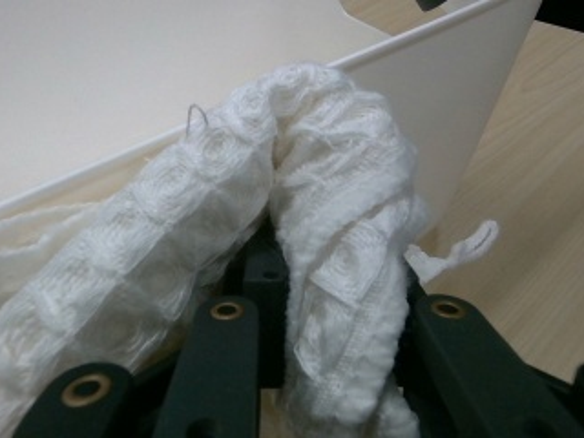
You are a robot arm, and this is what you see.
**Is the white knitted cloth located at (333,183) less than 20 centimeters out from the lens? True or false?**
true

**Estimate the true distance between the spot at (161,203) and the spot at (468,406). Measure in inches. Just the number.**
2.3

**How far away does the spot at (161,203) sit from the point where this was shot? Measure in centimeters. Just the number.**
7.4

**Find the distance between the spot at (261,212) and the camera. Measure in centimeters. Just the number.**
8.9

